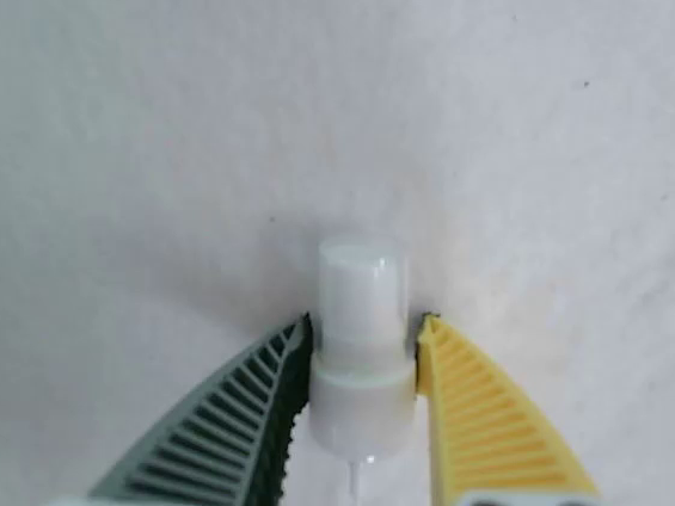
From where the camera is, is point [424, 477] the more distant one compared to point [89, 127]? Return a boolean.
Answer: true
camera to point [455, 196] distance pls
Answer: Roughly 12.8cm.
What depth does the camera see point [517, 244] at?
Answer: It's 13.1cm away.
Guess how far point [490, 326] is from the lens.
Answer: Maybe 13.8cm.
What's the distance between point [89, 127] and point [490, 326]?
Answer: Close to 10.9cm.
